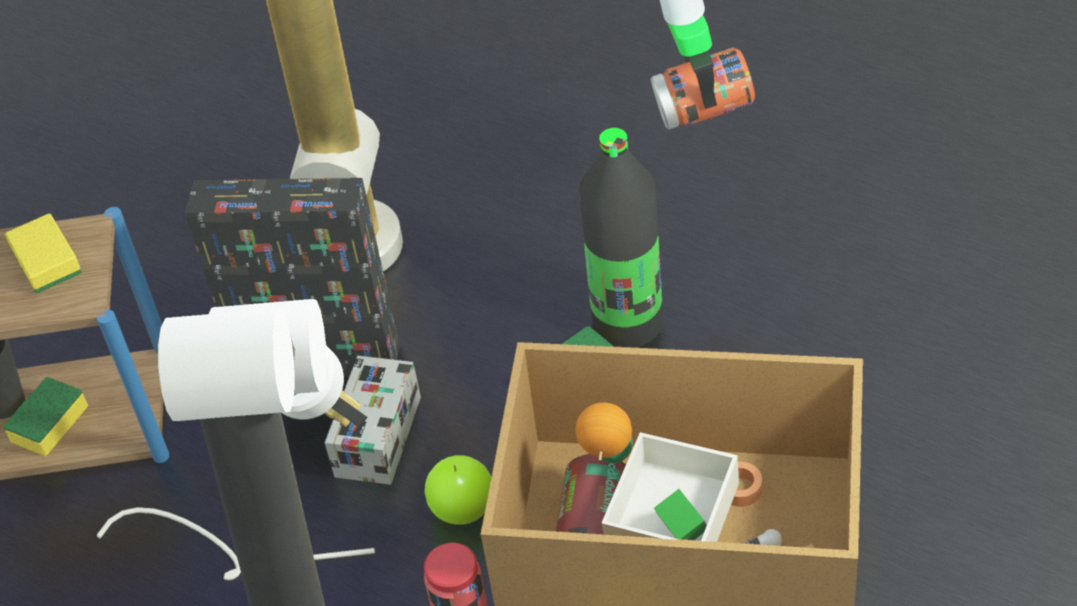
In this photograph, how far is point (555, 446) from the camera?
2.117 meters

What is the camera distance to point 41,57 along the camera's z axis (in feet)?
8.871

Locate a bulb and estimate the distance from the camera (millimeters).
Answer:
(767, 539), 1980 millimeters

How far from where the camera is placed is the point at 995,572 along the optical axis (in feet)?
6.403

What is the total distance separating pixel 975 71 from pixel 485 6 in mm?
724

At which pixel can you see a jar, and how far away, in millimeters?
(687, 93), 2070 millimeters

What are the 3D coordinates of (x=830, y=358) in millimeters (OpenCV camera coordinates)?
(318, 61, 1954)

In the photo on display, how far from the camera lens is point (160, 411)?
2.196 metres

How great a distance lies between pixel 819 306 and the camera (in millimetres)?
2232

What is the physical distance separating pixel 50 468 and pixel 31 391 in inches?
4.98

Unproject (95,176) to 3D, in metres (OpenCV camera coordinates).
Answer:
(-0.619, -0.177, 2.513)

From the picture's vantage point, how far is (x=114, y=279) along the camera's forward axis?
7.784ft

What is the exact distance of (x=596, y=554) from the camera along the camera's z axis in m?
1.836

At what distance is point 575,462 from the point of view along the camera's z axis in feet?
6.602

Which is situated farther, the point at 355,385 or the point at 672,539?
the point at 355,385

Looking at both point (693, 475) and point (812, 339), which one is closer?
point (693, 475)

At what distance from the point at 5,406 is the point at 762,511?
92.4 cm

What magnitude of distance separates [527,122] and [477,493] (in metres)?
0.683
